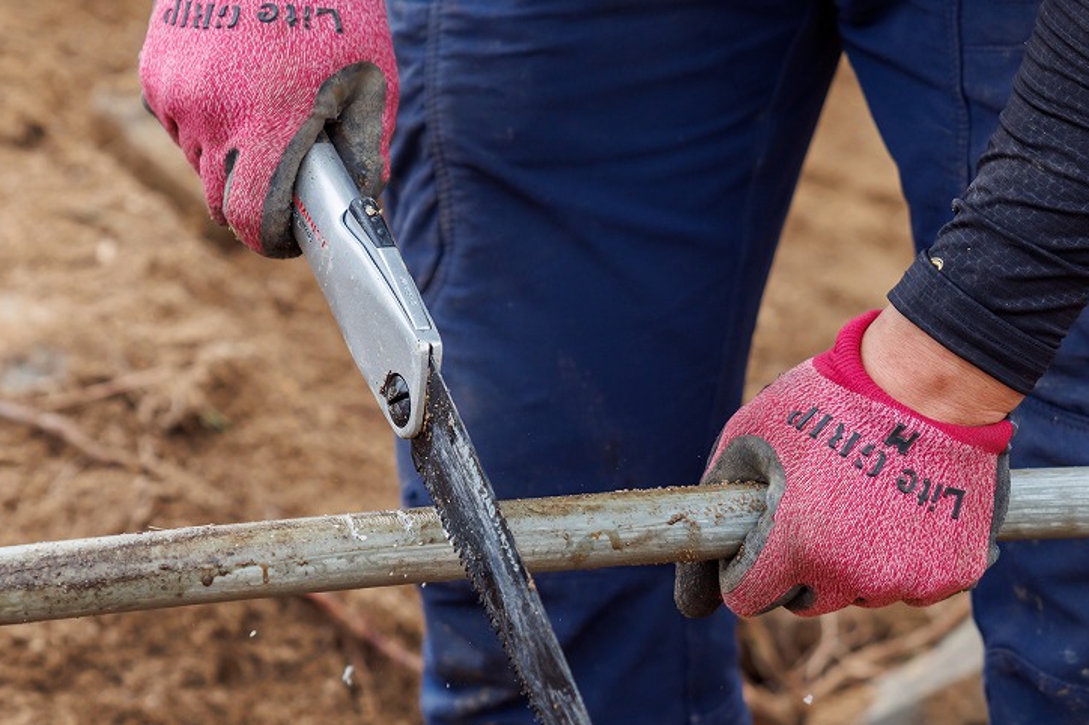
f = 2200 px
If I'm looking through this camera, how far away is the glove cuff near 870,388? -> About 83.9 cm.
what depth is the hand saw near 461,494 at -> About 81.2 cm.
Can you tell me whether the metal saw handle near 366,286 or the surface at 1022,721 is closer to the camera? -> The metal saw handle near 366,286.
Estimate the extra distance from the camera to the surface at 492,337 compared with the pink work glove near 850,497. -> About 13.8 cm.
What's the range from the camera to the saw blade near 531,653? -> About 81.5 cm.
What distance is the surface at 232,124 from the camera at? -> About 83.7 cm.
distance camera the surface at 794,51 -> About 94.2 cm.
